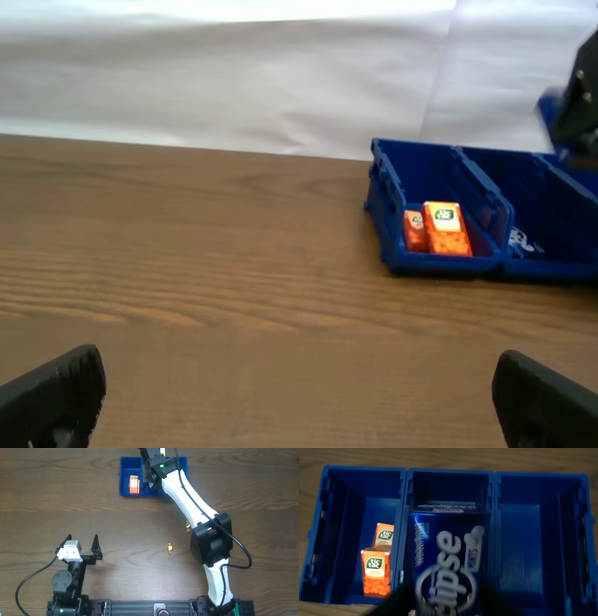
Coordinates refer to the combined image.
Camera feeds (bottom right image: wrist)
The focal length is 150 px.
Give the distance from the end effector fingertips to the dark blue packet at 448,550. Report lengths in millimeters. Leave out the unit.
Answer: 39
